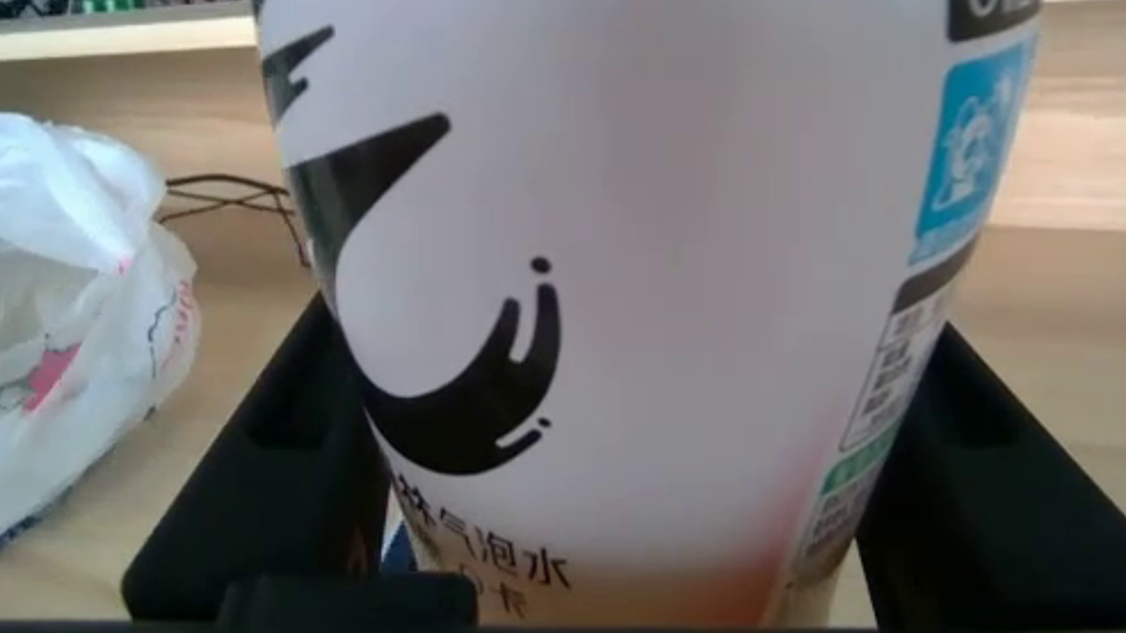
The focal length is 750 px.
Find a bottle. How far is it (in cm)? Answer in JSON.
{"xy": [622, 231], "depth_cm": 5.6}
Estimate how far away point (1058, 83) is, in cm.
40.2
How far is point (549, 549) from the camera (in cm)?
7.3
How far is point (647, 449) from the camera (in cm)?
6.5
